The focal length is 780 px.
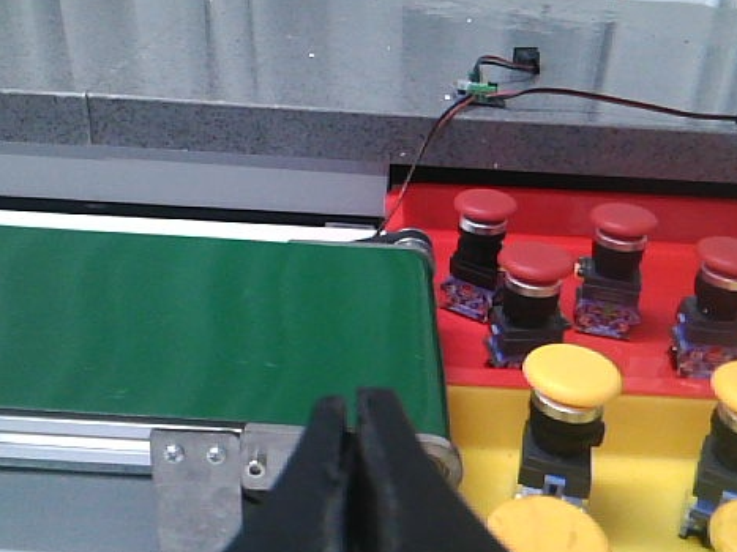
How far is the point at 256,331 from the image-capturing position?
341 mm

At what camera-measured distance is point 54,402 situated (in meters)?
0.292

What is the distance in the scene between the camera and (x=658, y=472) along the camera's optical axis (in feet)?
1.248

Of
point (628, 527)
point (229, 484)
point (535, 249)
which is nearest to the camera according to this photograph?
point (229, 484)

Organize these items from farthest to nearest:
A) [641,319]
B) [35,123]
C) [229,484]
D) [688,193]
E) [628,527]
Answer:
1. [688,193]
2. [35,123]
3. [641,319]
4. [628,527]
5. [229,484]

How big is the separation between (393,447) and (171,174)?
52.5 centimetres

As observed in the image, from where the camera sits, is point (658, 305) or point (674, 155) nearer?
point (658, 305)

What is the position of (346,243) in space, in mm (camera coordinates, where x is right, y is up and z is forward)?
(-12, 18, 421)

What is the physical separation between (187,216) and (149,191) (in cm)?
3.5

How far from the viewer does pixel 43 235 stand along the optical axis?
0.405 m

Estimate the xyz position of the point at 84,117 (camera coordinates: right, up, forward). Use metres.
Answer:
(-0.205, 0.114, 0.553)

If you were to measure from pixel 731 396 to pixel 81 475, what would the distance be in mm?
255

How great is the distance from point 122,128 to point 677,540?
1.432ft

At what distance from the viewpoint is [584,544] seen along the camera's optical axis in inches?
9.54

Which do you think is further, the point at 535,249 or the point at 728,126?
the point at 728,126

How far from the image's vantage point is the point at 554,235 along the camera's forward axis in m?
0.600

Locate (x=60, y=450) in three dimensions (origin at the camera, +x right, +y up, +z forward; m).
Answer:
(-0.115, -0.065, 0.291)

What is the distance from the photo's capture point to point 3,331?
328 mm

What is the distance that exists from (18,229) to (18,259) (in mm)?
35

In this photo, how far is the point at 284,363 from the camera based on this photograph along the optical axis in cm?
32.2

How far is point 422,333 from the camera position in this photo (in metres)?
0.350

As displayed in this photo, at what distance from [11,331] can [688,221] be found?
480 mm

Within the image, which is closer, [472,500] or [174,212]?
[472,500]
